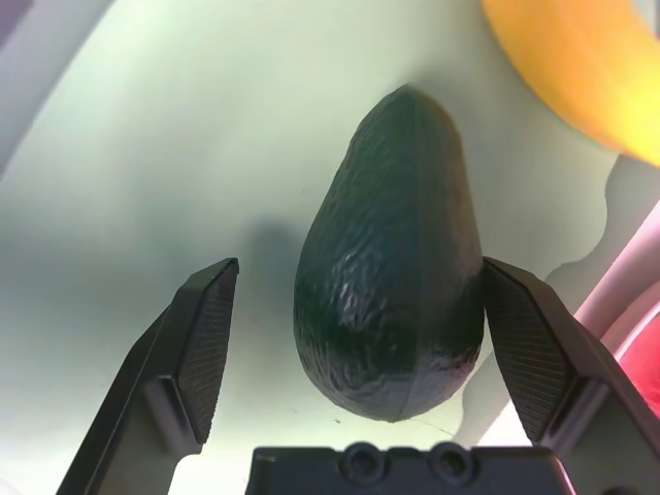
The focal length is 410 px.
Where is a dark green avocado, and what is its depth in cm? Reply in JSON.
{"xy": [388, 304], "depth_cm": 9.1}
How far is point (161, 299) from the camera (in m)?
0.144
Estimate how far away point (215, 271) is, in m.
0.112
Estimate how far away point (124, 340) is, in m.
0.144
